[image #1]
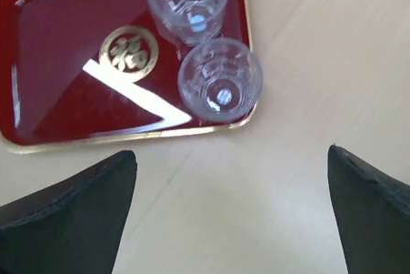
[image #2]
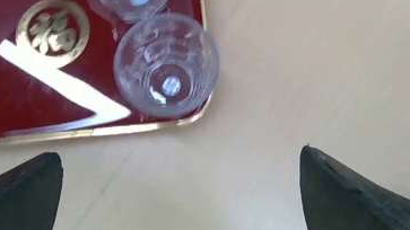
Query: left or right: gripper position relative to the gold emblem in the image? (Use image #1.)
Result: right
